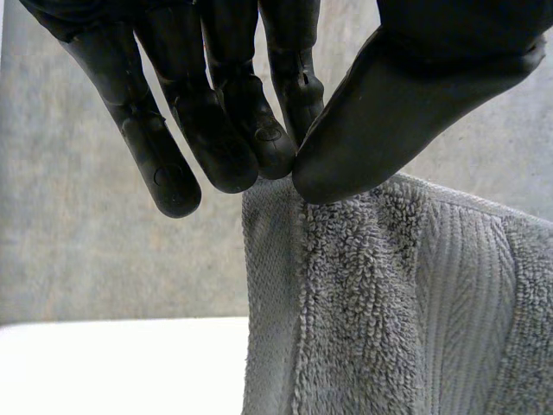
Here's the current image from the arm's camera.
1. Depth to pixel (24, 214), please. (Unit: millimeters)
I'd estimate 560 mm.
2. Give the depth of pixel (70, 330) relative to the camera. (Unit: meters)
Pixel (70, 330) sits about 0.56 m away.
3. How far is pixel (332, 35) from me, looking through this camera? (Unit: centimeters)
Its depth is about 72 cm.
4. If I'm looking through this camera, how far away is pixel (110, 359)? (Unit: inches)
Looks like 19 in.
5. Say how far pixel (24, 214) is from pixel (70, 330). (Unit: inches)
That's roughly 8 in.
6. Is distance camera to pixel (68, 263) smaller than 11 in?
no
